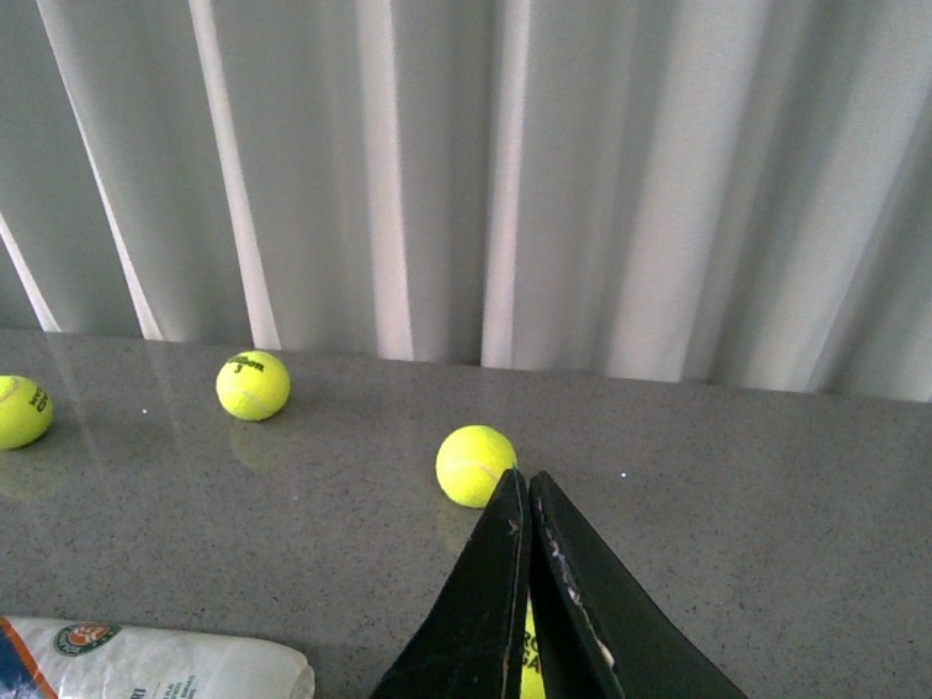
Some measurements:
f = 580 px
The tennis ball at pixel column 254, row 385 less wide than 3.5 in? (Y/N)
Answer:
Y
